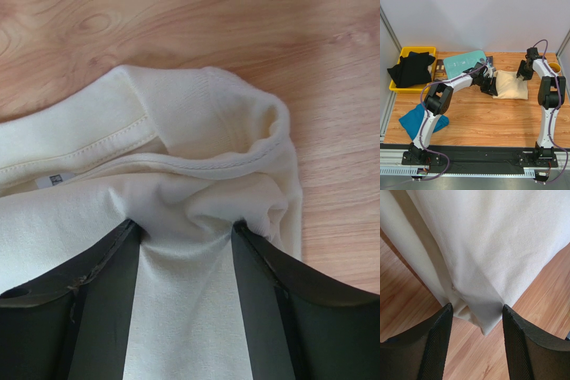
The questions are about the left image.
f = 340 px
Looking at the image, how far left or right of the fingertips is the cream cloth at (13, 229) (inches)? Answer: left by 3.1 in
